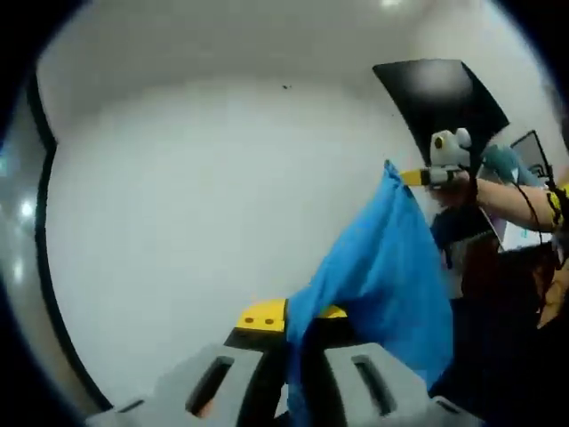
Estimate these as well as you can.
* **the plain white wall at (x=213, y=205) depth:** 25.3 in.
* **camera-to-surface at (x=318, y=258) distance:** 28.4 in.
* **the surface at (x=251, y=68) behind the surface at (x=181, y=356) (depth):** 28.3 in.
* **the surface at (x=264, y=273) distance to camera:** 24.2 in.
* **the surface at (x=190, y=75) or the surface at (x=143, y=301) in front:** The surface at (x=143, y=301).
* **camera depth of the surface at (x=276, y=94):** 44.6 in.
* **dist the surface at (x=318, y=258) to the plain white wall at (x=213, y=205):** 17.6 in.
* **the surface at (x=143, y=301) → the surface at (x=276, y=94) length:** 54.1 in.
